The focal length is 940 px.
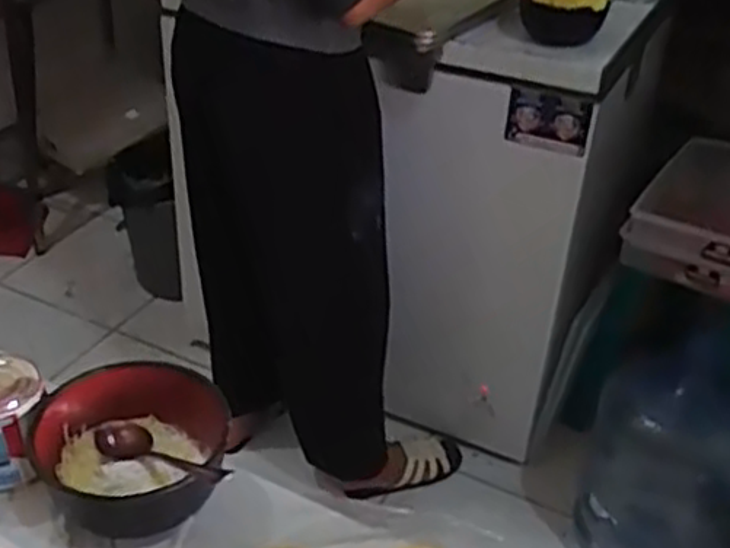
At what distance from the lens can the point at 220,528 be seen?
26.62 inches

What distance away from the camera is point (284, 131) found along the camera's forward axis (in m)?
1.517

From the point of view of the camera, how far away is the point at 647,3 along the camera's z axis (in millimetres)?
1634

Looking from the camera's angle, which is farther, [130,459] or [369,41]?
[369,41]

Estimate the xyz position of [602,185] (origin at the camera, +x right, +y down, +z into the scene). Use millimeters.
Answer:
(394, -146, 1628)

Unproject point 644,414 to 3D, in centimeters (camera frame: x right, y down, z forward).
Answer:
(43.8, 22.2, 153.0)

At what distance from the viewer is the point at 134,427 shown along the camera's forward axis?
2.378ft

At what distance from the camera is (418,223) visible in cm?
184.4

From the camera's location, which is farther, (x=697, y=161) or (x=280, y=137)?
(x=697, y=161)

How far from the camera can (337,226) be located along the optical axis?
1618mm

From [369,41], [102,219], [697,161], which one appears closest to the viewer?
[369,41]

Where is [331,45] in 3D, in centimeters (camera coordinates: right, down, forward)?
(-4.8, -32.2, 134.7)

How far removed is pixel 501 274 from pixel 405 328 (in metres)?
0.254

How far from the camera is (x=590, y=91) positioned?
1466mm

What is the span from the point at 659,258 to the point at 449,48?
491 millimetres

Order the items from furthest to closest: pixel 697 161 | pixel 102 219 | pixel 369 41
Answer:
pixel 102 219, pixel 697 161, pixel 369 41

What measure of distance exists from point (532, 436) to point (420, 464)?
0.227m

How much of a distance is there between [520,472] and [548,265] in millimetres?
435

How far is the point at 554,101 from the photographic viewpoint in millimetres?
1495

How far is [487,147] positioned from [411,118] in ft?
0.456

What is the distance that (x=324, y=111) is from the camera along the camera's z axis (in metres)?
1.465

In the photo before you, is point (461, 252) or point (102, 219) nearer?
point (461, 252)

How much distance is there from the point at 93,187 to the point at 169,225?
21.51 inches
